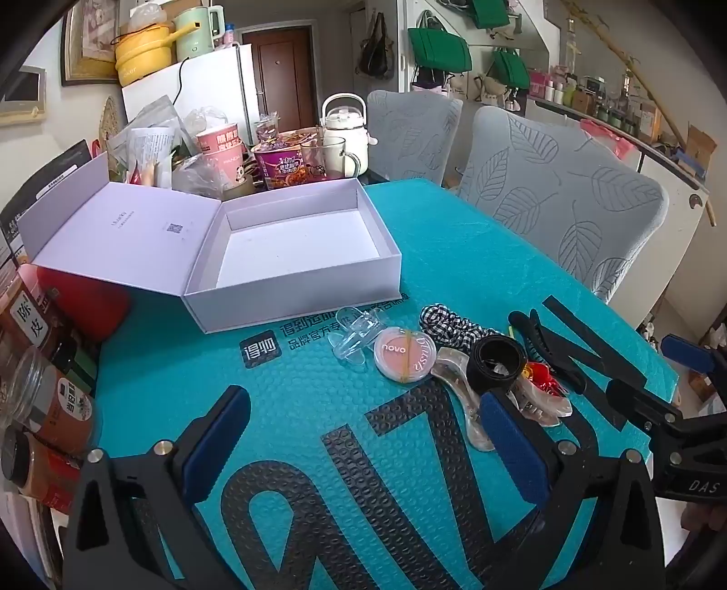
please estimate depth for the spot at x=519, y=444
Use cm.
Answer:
7.0 centimetres
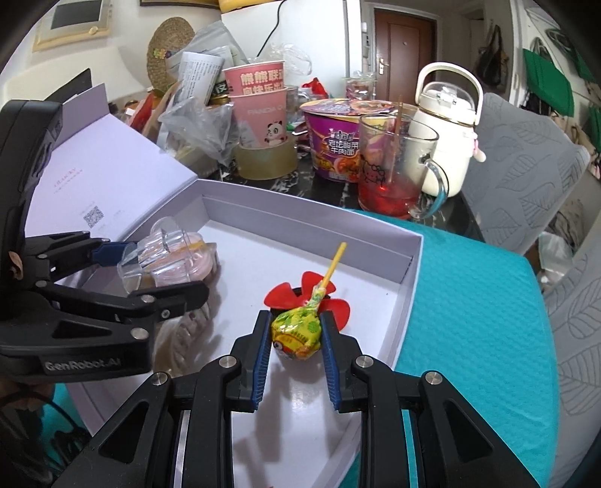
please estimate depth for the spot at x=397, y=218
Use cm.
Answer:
23.7 centimetres
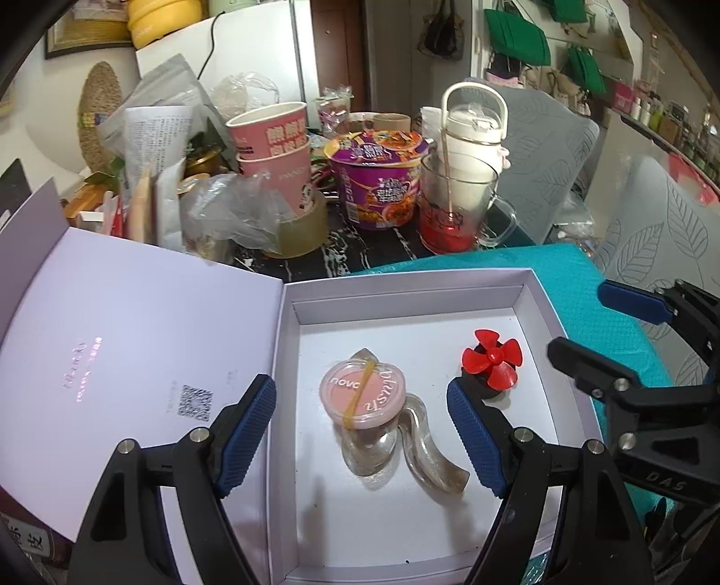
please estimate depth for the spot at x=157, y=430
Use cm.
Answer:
10.9 centimetres
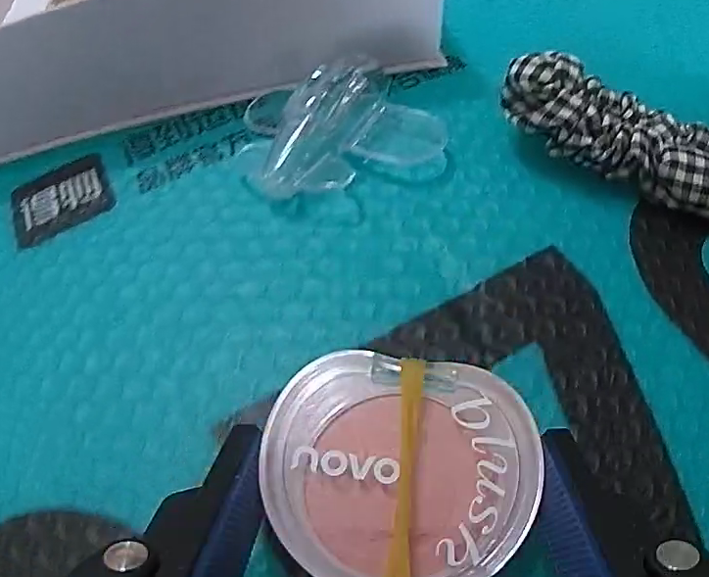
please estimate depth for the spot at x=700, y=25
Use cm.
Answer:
25.5 centimetres
